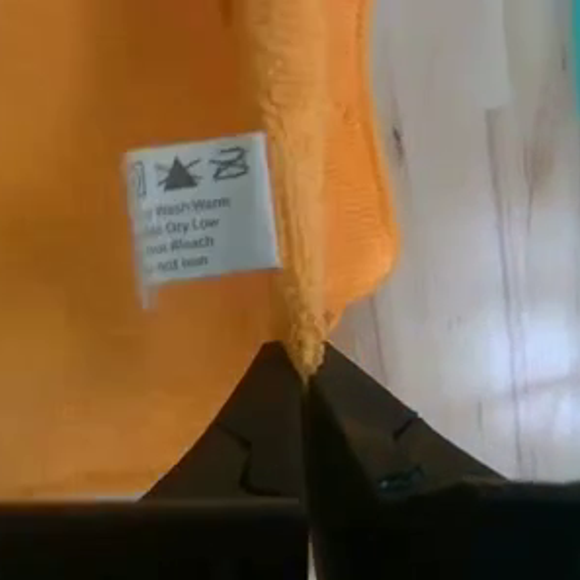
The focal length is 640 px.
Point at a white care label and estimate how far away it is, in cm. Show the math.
Location: (204, 213)
Edges: (193, 142), (211, 275)
Apparent size = √((211 − 193)² + (275 − 142)²) = 134 px
True size ≈ 2.2 cm
Depth = focal length × true size ÷ apparent size = 640 × 2.2 ÷ 134 = 10.5 cm
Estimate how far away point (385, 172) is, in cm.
20.1
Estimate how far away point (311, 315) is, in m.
0.10
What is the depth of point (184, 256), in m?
0.11
